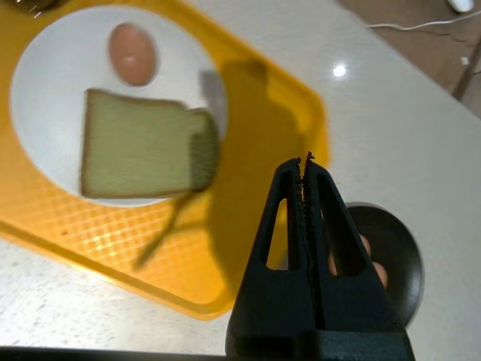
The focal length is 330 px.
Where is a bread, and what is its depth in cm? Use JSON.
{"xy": [150, 154], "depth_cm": 33.9}
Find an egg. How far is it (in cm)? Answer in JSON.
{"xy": [131, 48], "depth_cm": 31.0}
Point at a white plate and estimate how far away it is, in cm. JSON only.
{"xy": [64, 65], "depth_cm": 32.3}
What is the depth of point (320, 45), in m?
0.42
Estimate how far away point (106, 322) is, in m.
0.36
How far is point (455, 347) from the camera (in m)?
0.52
